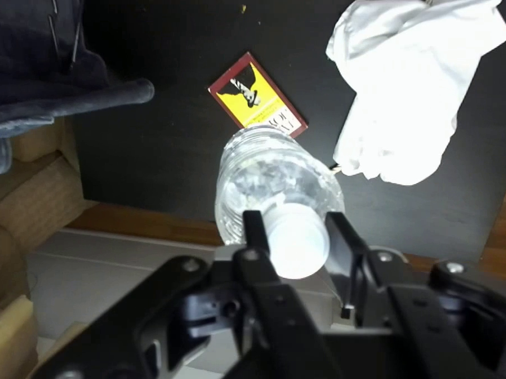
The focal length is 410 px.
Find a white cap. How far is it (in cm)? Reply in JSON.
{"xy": [298, 247], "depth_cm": 16.5}
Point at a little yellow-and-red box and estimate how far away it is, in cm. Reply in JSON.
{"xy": [258, 92], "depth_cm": 78.4}
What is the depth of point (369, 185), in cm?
82.1
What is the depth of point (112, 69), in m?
0.856
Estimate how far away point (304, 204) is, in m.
0.185
